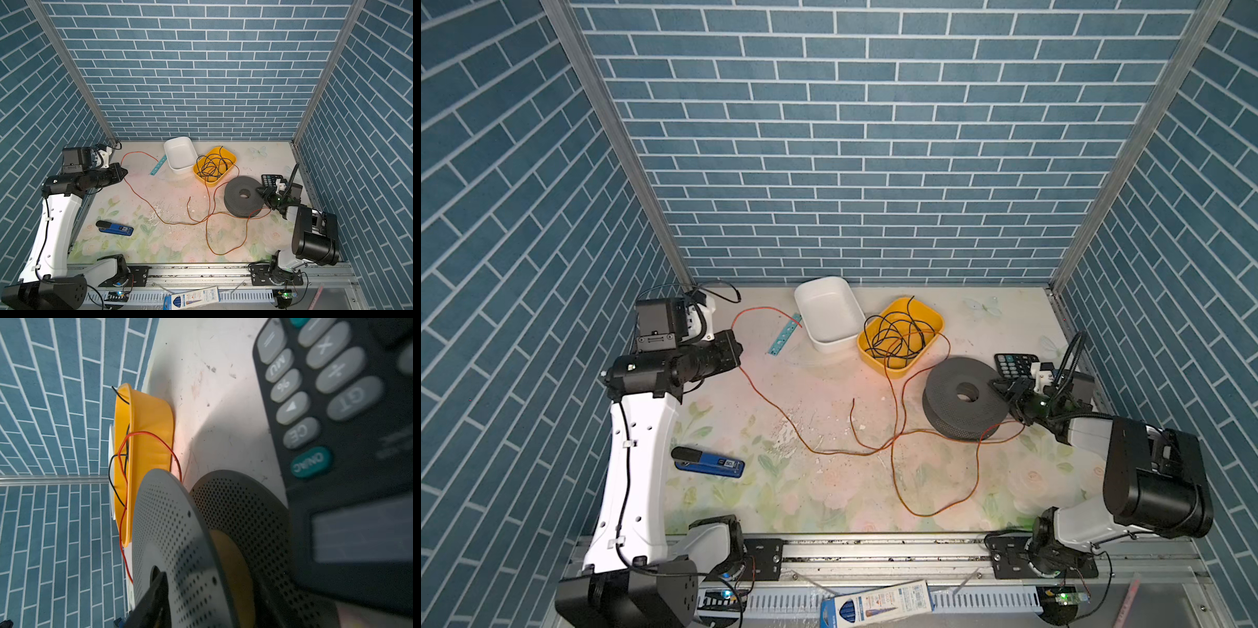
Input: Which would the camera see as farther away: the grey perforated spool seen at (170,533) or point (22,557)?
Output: point (22,557)
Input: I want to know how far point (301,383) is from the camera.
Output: 8.6cm
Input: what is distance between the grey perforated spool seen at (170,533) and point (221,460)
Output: 8.9cm
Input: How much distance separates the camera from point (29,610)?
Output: 62.0cm
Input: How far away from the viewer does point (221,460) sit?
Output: 17.3cm
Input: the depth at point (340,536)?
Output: 5.9cm
